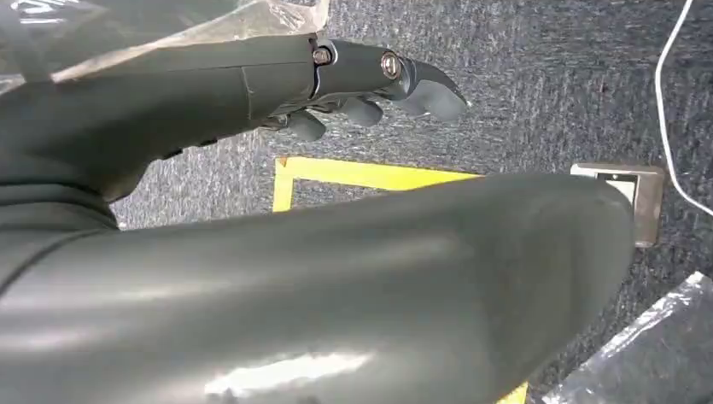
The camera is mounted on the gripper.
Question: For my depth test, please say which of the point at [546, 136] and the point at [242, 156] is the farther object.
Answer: point at [242, 156]

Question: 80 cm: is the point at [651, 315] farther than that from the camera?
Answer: No.

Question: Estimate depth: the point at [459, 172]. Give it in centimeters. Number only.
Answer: 59.0

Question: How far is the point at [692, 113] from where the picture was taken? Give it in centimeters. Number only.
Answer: 46.2

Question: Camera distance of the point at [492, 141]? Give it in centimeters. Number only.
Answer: 56.5

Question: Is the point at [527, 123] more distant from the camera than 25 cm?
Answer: Yes.

